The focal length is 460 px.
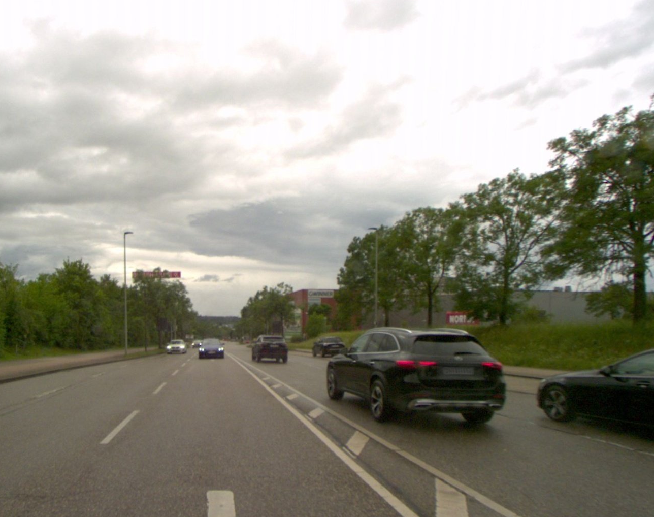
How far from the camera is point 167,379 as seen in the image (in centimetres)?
1639

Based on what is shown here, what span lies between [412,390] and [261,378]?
1086 cm

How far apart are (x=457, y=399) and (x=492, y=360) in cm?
69

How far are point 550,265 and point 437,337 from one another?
37.2ft

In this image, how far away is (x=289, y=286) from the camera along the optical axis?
6302 centimetres

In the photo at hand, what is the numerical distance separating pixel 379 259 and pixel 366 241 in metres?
11.9

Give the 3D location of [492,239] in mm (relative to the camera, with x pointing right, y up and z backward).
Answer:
(9666, 874, -32755)

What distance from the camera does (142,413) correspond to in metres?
8.96

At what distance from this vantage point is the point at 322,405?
10.8 meters

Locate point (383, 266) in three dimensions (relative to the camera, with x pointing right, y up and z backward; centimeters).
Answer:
(474, -95, -4697)

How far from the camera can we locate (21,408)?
9.35m

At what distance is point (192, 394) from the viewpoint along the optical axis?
473 inches

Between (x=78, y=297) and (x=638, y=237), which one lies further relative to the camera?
(x=78, y=297)

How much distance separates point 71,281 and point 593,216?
1624 inches

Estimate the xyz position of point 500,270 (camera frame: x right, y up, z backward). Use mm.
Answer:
(10841, -1095, -34714)

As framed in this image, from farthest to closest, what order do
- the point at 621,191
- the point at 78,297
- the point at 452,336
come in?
the point at 78,297
the point at 452,336
the point at 621,191

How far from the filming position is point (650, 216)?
68.1ft

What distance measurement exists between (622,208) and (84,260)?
42864mm

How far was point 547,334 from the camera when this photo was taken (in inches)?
1123

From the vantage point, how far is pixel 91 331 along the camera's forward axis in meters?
43.1

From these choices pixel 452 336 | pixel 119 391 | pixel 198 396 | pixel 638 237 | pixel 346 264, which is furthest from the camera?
pixel 346 264

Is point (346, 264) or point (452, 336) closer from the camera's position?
point (452, 336)

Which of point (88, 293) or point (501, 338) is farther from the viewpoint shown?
point (88, 293)
